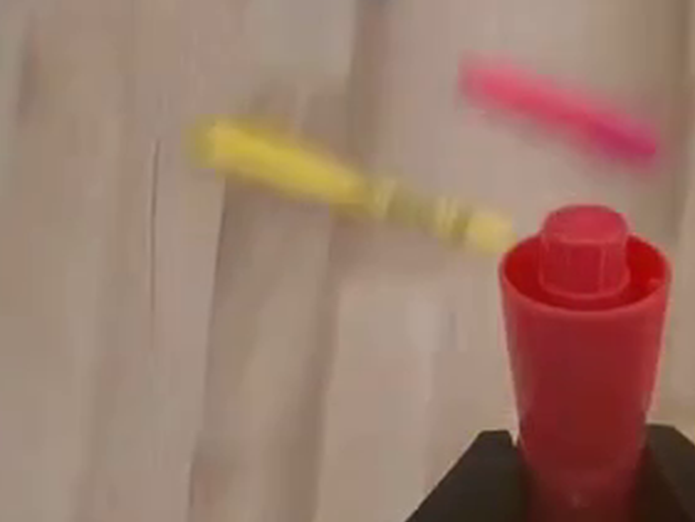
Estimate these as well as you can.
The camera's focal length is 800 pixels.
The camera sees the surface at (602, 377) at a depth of 81 millimetres.
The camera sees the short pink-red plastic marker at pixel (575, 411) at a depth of 84 millimetres.
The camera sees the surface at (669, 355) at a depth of 300 millimetres.
